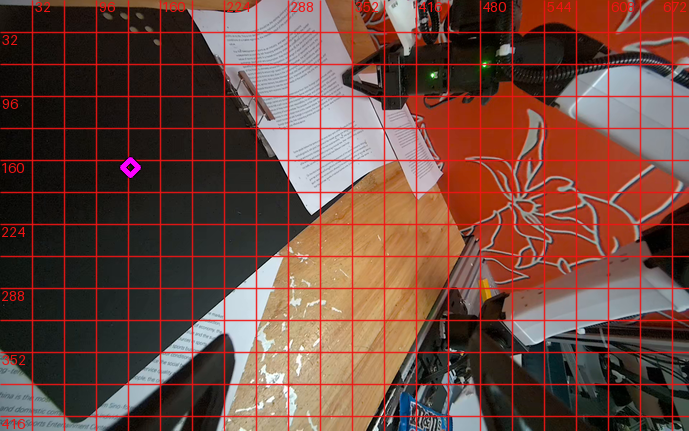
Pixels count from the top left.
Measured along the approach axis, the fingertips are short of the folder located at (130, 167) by 168 millimetres.
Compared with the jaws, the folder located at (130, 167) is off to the left.
